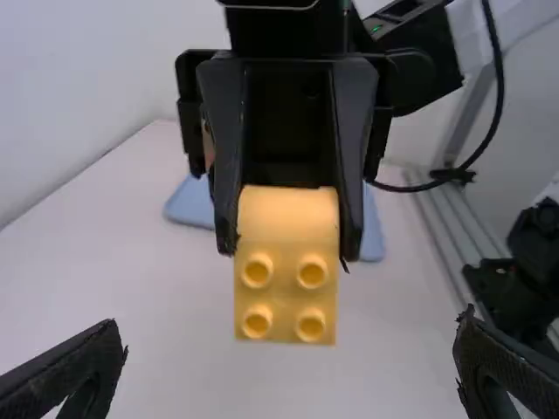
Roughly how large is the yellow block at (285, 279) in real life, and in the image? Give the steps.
Actual span ≈ 4.7 cm
Endpoints: (285, 342), (287, 189)
Apparent span = √((287 − 285)² + (342 − 189)²) = 153 px
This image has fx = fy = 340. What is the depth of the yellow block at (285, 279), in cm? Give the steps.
Distance from the camera = focal length × actual span / apparent span = 340 × 4.7 / 153 = 10.4 cm
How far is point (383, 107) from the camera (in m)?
0.16
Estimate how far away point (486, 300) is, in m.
0.46
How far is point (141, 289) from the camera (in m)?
0.44
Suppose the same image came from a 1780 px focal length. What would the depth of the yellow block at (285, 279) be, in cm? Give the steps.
Distance from the camera = focal length × actual span / apparent span = 1780 × 4.7 / 153 = 54.7 cm
